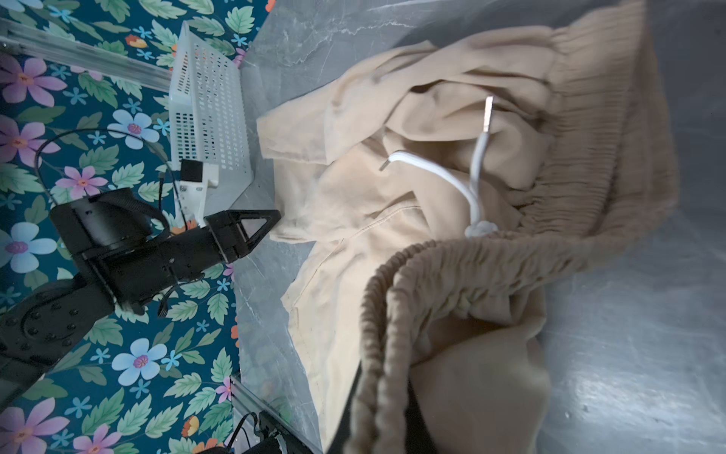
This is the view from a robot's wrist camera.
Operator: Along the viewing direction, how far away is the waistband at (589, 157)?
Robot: ~5.7 inches.
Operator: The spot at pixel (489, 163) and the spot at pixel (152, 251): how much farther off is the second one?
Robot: ~5.7 inches.
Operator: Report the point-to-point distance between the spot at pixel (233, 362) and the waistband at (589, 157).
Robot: ~33.7 inches.
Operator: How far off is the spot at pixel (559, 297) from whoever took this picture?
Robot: ~6.7 inches.
